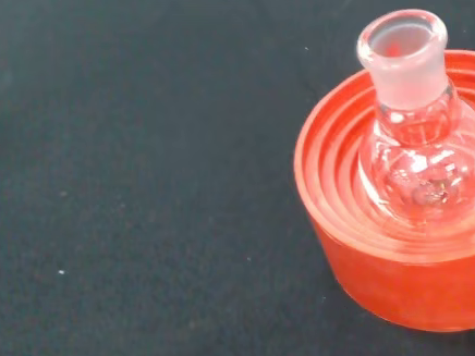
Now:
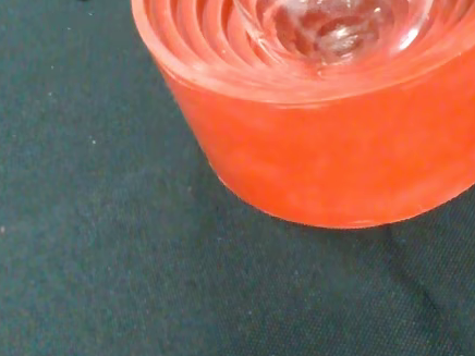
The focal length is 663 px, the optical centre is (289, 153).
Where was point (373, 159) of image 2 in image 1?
[464, 292]
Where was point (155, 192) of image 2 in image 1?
[299, 299]
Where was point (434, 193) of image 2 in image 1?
out of view
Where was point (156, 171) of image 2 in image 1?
[297, 283]
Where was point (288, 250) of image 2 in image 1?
[400, 347]
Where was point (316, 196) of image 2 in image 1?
[422, 312]
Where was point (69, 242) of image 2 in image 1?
[241, 336]
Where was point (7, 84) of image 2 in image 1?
[177, 211]
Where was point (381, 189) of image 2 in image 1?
[468, 309]
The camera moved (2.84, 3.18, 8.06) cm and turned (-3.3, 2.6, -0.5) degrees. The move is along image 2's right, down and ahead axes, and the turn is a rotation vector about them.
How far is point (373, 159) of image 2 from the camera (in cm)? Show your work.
In image 1: (464, 292)
Lens distortion: small
Without the rotation = (464, 292) rotated by (3.3, -2.6, 0.5) degrees = (430, 253)
Shift in y = 253 - 159 = 94 px
Pixels from centre = 253 - 153 = 100 px
Depth = (focal length * move down - pixels from centre * move ahead) / shift = (663 * 3.18 - 100 * 8.06) / 94 = (2108.34 - 806) / 94 = 1302.34 / 94 = 13.9 cm
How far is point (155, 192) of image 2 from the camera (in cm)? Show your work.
In image 1: (299, 299)
Lens distortion: small
Without the rotation = (299, 299) rotated by (3.3, -2.6, 0.5) degrees = (268, 259)
Shift in x = 268 - 155 = 113 px
Pixels from centre = 268 - 289 = -21 px
Depth = (focal length * move right - pixels from centre * move ahead) / shift = (663 * 2.84 - (-21) * 8.06) / 113 = (1882.92 - (-169.26)) / 113 = 2052.18 / 113 = 18.2 cm
